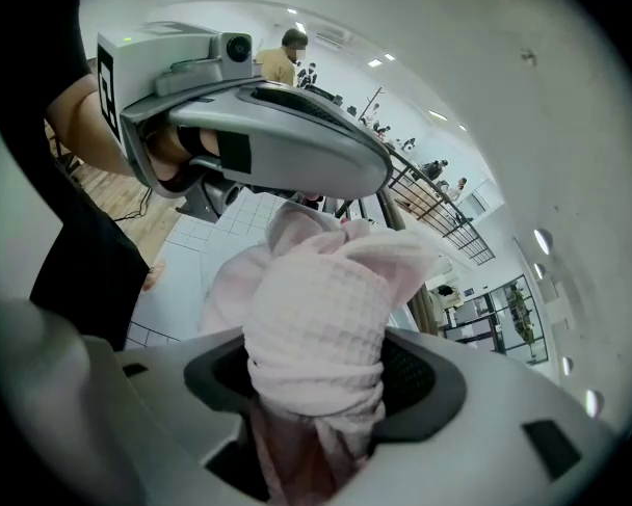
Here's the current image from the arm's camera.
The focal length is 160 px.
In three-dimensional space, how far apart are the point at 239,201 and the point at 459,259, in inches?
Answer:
251.7 inches
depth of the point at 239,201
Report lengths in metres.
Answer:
0.682 metres
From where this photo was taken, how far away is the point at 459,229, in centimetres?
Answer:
358.4 centimetres
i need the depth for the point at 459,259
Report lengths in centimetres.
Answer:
420.7 centimetres
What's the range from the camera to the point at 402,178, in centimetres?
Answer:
275.0 centimetres
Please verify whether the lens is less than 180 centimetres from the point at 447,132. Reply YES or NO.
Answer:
NO
